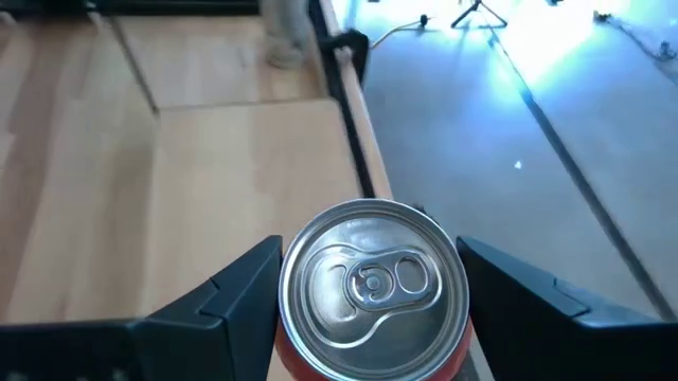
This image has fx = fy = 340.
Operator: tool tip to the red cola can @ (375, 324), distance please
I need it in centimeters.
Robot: The gap is 2.4 cm.
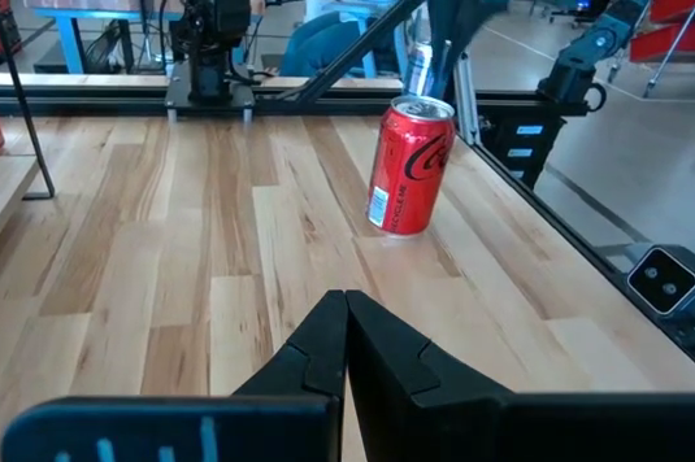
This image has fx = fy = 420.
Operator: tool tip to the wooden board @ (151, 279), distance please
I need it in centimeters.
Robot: The gap is 27.7 cm.
